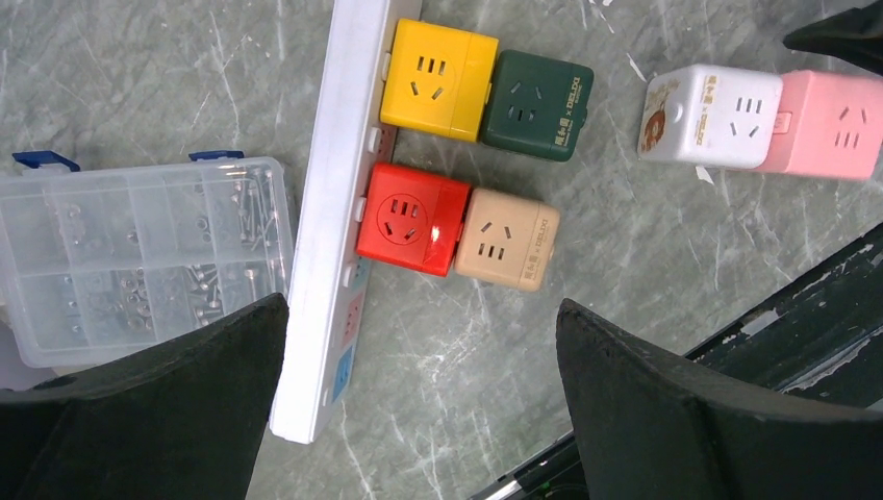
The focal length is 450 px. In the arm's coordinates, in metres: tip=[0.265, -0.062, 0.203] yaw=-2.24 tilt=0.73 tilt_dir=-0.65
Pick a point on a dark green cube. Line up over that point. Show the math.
Dark green cube: at (540, 85)
Spot straight below the gripper: (434, 249)
Gap right in the picture ≈ 0.061 m
Gap up in the picture ≈ 0.097 m
Picture right, in the arm's axes = (cos(yaw), sin(yaw)) = (cos(-2.24), sin(-2.24)) = (-0.620, -0.784)
Picture up, in the arm's axes = (-sin(yaw), cos(yaw)) = (0.784, -0.620)
Move = gap right · picture right + gap up · picture up = 0.061 · (-0.620, -0.784) + 0.097 · (0.784, -0.620) = (0.038, -0.108) m
New position = tip + move = (0.265, -0.062) + (0.038, -0.108) = (0.303, -0.170) m
Length of the move = √(0.038² + (-0.108)²) = 0.114 m
Lined up already (within 0.02 m)? 0.114 ≥ 0.02, so no
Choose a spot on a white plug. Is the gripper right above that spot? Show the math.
White plug: at (712, 103)
Spot straight below the gripper: (434, 249)
Gap right in the picture ≈ 0.163 m
Gap up in the picture ≈ 0.088 m
Picture right, in the arm's axes = (cos(yaw), sin(yaw)) = (cos(-2.24), sin(-2.24)) = (-0.620, -0.784)
Picture up, in the arm's axes = (-sin(yaw), cos(yaw)) = (0.784, -0.620)
Move = gap right · picture right + gap up · picture up = 0.163 · (-0.620, -0.784) + 0.088 · (0.784, -0.620) = (-0.032, -0.182) m
New position = tip + move = (0.265, -0.062) + (-0.032, -0.182) = (0.233, -0.244) m
Length of the move = √((-0.032)² + (-0.182)²) = 0.185 m
Lined up (within 0.02 m)? 0.185 ≥ 0.02, so no
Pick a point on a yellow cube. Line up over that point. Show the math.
Yellow cube: at (436, 91)
Spot straight below the gripper: (434, 249)
Gap right in the picture ≈ 0.001 m
Gap up in the picture ≈ 0.092 m
Picture right, in the arm's axes = (cos(yaw), sin(yaw)) = (cos(-2.24), sin(-2.24)) = (-0.620, -0.784)
Picture up, in the arm's axes = (-sin(yaw), cos(yaw)) = (0.784, -0.620)
Move = gap right · picture right + gap up · picture up = 0.001 · (-0.620, -0.784) + 0.092 · (0.784, -0.620) = (0.072, -0.058) m
New position = tip + move = (0.265, -0.062) + (0.072, -0.058) = (0.337, -0.120) m
Length of the move = √(0.072² + (-0.058)²) = 0.092 m
Lined up already (within 0.02 m)? 0.092 ≥ 0.02, so no
